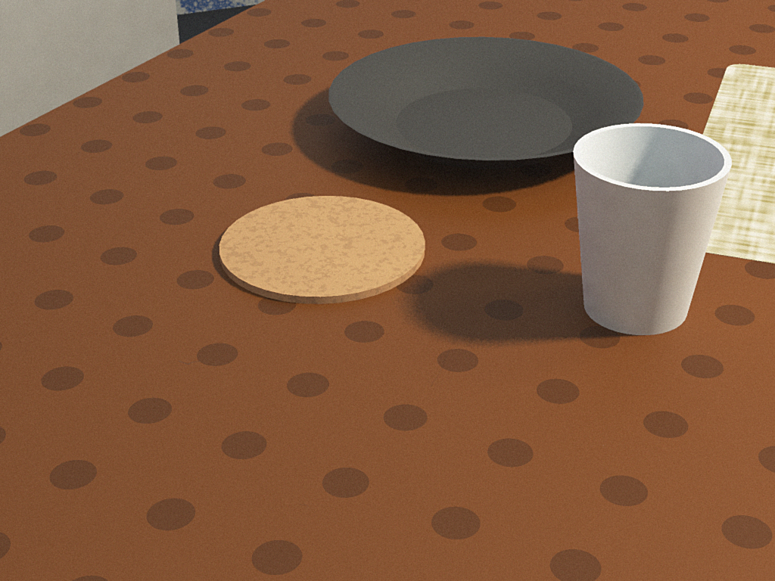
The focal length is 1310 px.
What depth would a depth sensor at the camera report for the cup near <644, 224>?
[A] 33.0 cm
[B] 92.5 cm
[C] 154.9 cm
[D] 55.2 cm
[D]
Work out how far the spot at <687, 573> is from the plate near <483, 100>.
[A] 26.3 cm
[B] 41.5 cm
[B]
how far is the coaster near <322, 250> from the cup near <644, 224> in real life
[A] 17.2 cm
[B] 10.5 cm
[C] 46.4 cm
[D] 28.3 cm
[A]
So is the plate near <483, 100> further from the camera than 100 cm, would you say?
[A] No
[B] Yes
[A]
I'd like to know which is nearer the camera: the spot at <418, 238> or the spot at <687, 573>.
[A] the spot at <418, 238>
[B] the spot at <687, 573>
[B]
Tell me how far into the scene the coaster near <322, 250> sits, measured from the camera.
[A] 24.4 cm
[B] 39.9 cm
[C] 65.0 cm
[C]
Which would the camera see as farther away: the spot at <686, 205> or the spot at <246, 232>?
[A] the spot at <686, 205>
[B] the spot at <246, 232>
[B]
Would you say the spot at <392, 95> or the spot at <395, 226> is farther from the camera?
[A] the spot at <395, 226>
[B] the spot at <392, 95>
[B]
